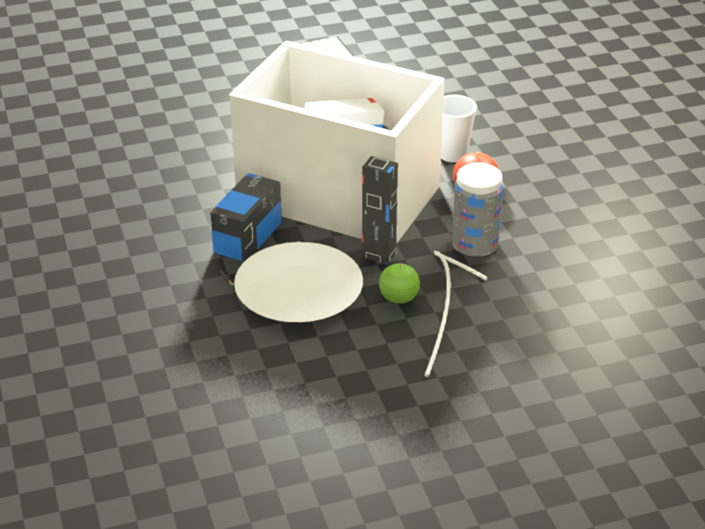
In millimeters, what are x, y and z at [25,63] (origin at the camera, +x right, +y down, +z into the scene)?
(-660, -407, 2843)

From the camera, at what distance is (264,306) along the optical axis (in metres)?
2.216

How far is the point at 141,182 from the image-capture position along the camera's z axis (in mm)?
2508

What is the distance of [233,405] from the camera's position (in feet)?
6.738

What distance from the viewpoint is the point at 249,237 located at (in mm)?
2309

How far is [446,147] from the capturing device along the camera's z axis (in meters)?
2.538

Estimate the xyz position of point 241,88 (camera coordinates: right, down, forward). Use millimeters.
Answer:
(-184, -292, 2335)

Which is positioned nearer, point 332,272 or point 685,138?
point 332,272

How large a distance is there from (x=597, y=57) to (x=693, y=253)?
2.161ft

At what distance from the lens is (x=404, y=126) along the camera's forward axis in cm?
224.5

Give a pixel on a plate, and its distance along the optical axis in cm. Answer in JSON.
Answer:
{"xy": [298, 281], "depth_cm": 227.6}

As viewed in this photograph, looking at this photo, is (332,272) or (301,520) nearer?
(301,520)

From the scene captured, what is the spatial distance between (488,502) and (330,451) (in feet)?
0.770

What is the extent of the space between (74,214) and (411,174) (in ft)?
1.935

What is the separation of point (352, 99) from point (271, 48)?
0.491 metres

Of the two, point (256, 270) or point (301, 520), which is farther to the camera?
point (256, 270)

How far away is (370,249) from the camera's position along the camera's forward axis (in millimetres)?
2315

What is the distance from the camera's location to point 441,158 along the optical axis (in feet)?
8.421
